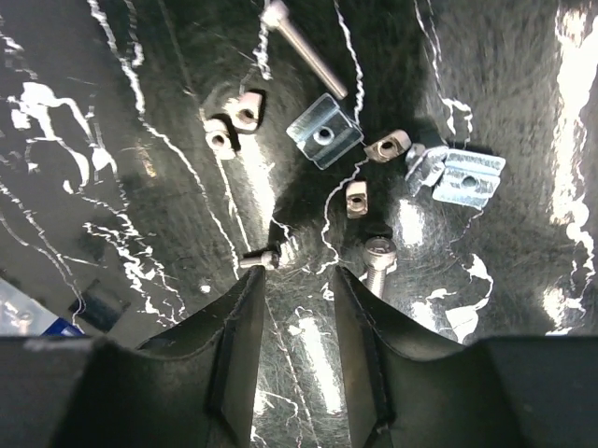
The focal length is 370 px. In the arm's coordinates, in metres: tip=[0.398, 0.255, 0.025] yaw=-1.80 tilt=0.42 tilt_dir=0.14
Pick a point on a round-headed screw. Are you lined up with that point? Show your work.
Round-headed screw: pixel (377, 257)
Where the gripper would land: (303, 257)
Error right in the picture ≈ 0.031 m
Error up in the picture ≈ 0.010 m
Picture right, in the arm's axes = (cos(yaw), sin(yaw)) = (cos(-1.80), sin(-1.80)) = (-0.227, -0.974)
Picture up, in the arm's axes = (-sin(yaw), cos(yaw)) = (0.974, -0.227)
Move = error right × picture right + error up × picture up = 0.031 × (-0.227, -0.974) + 0.010 × (0.974, -0.227) = (0.003, -0.032) m
Target = tip + move = (0.398, 0.255) + (0.003, -0.032) = (0.401, 0.223) m
Length of the move = √(0.003² + (-0.032)²) = 0.032 m
Lined up (within 0.02 m)? 0.032 ≥ 0.02, so no
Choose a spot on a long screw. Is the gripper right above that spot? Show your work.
Long screw: pixel (301, 45)
Where the gripper would land: (303, 257)
Error right in the picture ≈ 0.001 m
Error up in the picture ≈ 0.084 m
Picture right, in the arm's axes = (cos(yaw), sin(yaw)) = (cos(-1.80), sin(-1.80)) = (-0.227, -0.974)
Picture up, in the arm's axes = (-sin(yaw), cos(yaw)) = (0.974, -0.227)
Move = error right × picture right + error up × picture up = 0.001 × (-0.227, -0.974) + 0.084 × (0.974, -0.227) = (0.082, -0.020) m
Target = tip + move = (0.398, 0.255) + (0.082, -0.020) = (0.480, 0.235) m
Length of the move = √(0.082² + (-0.020)²) = 0.084 m
Lined up (within 0.02 m)? 0.084 ≥ 0.02, so no
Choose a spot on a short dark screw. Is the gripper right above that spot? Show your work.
Short dark screw: pixel (260, 259)
Where the gripper would land: (303, 257)
Error right in the picture ≈ -0.018 m
Error up in the picture ≈ 0.000 m
Picture right, in the arm's axes = (cos(yaw), sin(yaw)) = (cos(-1.80), sin(-1.80)) = (-0.227, -0.974)
Picture up, in the arm's axes = (-sin(yaw), cos(yaw)) = (0.974, -0.227)
Move = error right × picture right + error up × picture up = -0.018 × (-0.227, -0.974) + 0.000 × (0.974, -0.227) = (0.004, 0.018) m
Target = tip + move = (0.398, 0.255) + (0.004, 0.018) = (0.402, 0.273) m
Length of the move = √(0.004² + 0.018²) = 0.018 m
Lined up (within 0.02 m)? 0.018 < 0.02, so yes
